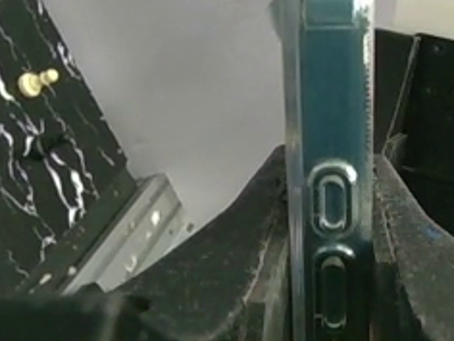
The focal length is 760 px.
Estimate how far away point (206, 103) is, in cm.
78.2
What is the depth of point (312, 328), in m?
0.099
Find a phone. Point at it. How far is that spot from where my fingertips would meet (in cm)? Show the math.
Where the fingertips would meet: pixel (332, 167), depth ≈ 14.9 cm
Phone: pixel (324, 16), depth ≈ 9.0 cm
Forward = object depth - fingertip depth = 9.0 - 14.9 = -5.9 cm
Right of the fingertips ≈ 0.0 cm
Down from the fingertips ≈ -2.5 cm
Straight-line distance = sqrt(forward^2 + right^2 + down^2) = sqrt((-5.9)^2 + 0.0^2 + (-2.5)^2) = 6.4 cm
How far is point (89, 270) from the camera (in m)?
0.662
